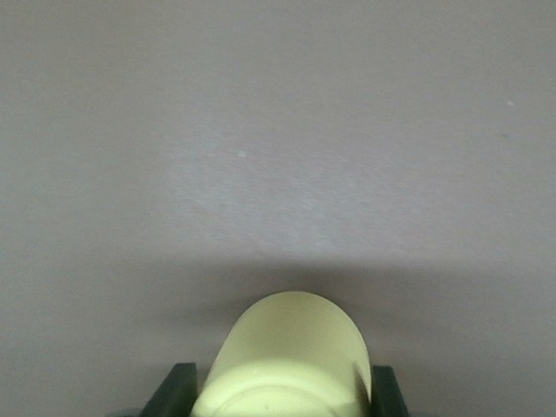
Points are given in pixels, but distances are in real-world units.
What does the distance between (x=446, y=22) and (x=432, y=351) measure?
157 mm

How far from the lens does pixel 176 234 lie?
0.700 feet

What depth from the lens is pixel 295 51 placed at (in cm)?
21.4

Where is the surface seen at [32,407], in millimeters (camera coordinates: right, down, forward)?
(-117, 95, 214)

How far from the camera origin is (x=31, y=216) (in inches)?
8.71

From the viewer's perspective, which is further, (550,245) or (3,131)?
(3,131)

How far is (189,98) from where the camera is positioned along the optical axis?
21.8cm

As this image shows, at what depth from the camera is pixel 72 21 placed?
0.227 meters

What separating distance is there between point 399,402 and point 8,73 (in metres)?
0.231

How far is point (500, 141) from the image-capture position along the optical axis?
0.659 feet

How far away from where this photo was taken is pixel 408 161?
205 mm

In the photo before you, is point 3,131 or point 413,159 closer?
point 413,159

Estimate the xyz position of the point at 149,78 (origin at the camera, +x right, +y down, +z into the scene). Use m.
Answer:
(-0.061, -0.062, 0.220)

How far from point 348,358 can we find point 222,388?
4.7 centimetres

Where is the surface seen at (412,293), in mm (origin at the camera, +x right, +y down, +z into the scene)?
(63, 40, 200)

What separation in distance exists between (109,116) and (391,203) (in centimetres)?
14.2

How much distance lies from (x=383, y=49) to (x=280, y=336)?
0.469ft

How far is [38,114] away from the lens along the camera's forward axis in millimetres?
225

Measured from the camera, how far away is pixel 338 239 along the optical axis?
0.674 feet

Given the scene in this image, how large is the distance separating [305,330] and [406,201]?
0.082m
